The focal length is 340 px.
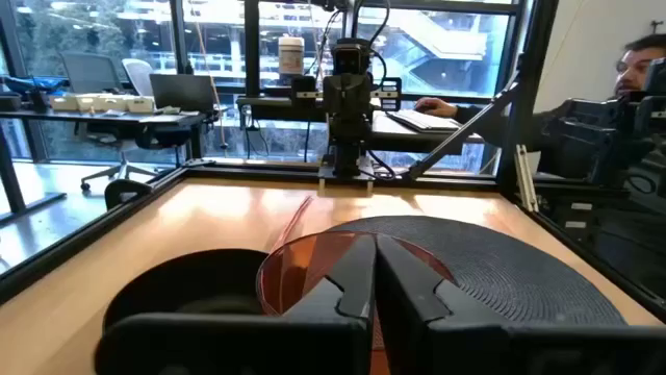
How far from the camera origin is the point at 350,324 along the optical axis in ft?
0.124

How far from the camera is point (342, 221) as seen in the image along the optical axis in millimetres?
604

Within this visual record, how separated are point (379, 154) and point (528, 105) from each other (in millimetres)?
448

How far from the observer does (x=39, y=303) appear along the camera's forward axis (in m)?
0.365

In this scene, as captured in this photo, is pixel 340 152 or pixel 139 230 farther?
pixel 340 152

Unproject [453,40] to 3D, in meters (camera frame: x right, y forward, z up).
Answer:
(1.086, 3.114, 1.397)

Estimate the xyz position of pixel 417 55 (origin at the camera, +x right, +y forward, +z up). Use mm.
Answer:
(773, 3184, 1278)

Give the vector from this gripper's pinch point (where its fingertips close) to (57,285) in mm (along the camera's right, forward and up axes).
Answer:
(-340, 286, -94)

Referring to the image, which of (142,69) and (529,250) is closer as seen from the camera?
(529,250)

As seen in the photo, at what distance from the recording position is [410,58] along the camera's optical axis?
10.497ft

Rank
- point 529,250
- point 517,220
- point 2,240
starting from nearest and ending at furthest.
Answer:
point 529,250 < point 517,220 < point 2,240

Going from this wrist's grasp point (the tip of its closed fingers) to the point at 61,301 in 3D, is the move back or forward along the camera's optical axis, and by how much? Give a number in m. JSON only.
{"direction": "forward", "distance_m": 0.260}

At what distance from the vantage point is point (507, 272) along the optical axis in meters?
0.447

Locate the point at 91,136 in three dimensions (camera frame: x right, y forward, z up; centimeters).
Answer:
(-196.9, 268.2, 43.1)

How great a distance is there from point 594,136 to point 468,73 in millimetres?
2710

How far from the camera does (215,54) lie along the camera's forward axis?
10.567ft

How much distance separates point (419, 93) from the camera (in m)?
3.279

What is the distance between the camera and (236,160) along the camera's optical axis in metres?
0.889

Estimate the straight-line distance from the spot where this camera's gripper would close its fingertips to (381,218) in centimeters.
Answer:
48.4

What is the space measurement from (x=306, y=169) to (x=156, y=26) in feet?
10.564

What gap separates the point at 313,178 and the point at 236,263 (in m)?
0.419

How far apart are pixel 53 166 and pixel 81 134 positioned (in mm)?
1334

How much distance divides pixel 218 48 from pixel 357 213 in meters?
3.143

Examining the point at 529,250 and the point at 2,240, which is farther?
the point at 2,240

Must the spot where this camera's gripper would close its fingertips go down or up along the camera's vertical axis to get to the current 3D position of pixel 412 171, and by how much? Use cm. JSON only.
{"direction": "up", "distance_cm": 6.4}

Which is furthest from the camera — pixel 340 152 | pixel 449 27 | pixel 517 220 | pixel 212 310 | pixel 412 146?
pixel 449 27

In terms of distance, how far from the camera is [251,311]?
0.367 metres
